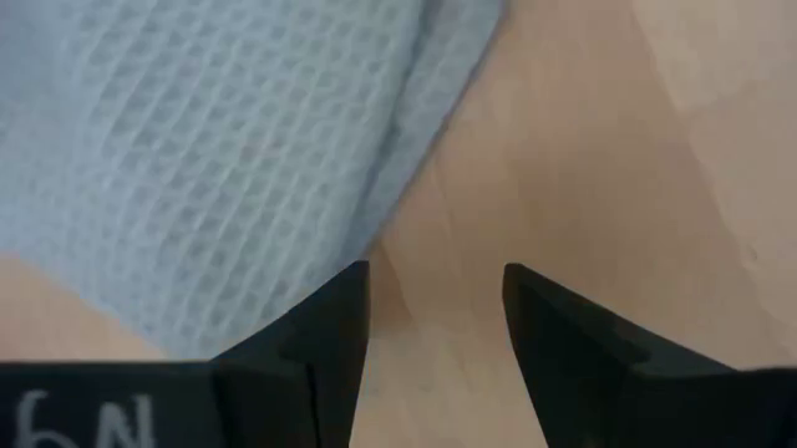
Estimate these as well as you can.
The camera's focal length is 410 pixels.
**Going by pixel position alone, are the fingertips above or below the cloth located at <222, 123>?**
Below.

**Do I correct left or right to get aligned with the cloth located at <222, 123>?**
Left.

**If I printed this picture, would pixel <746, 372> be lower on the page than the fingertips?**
Yes.

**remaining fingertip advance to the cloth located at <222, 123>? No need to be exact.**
4 cm.

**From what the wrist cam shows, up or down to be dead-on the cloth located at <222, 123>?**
Up.

